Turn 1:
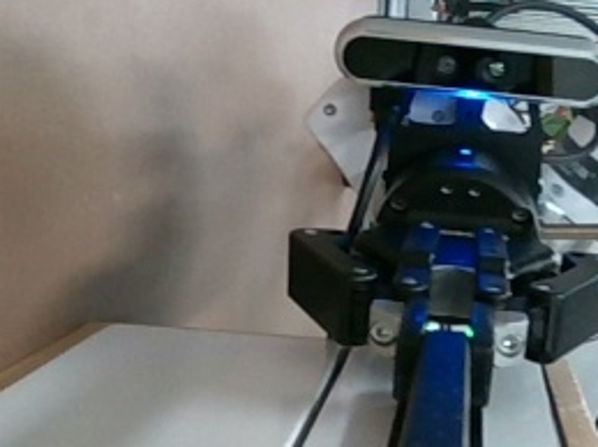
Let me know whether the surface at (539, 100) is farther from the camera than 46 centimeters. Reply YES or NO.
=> NO
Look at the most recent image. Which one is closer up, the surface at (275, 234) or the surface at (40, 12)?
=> The surface at (40, 12)
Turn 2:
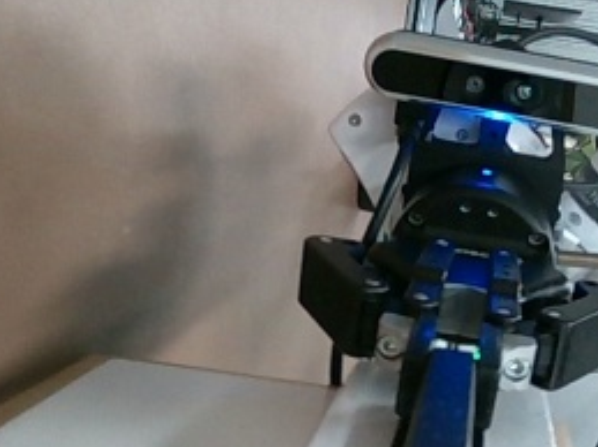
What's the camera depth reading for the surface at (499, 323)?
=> About 25.0 centimeters
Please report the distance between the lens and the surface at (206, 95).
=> About 52.0 centimeters
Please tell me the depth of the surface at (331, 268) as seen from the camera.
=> About 31.4 centimeters
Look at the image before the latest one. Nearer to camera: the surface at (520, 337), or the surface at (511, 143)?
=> The surface at (520, 337)
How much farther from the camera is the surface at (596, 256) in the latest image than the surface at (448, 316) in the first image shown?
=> 14.3 centimeters
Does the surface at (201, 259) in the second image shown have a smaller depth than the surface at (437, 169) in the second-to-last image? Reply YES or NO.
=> NO
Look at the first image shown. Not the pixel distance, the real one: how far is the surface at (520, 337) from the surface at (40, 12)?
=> About 20.8 centimeters
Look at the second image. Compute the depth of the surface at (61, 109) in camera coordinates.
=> About 35.5 centimeters
